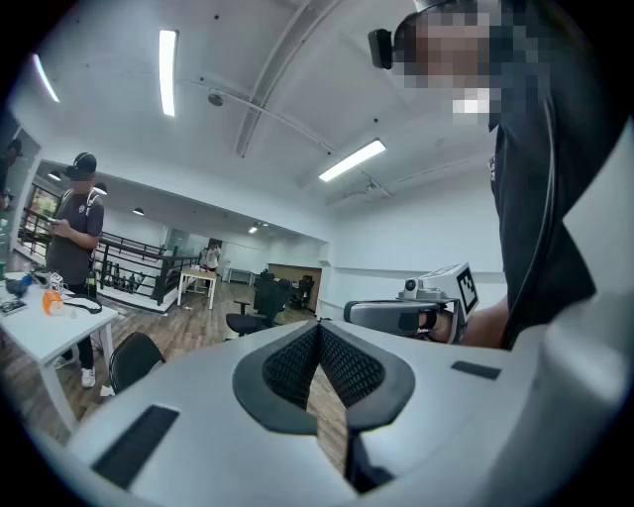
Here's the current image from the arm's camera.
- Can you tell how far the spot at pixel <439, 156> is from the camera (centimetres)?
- Its depth is about 179.0 centimetres.
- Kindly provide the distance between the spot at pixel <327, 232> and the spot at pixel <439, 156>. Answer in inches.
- My estimate is 117.8 inches.
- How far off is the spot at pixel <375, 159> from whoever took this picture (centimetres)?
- Roughly 232.8 centimetres from the viewpoint.
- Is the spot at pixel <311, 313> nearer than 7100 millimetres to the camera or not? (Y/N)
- Y.
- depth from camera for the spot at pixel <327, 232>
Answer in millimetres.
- Roughly 4006 millimetres from the viewpoint.
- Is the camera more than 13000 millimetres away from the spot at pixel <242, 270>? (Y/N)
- N.
